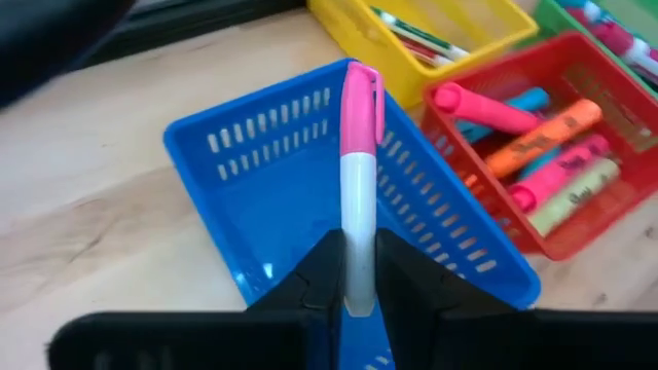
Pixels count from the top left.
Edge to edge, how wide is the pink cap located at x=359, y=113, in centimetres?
1.6 cm.
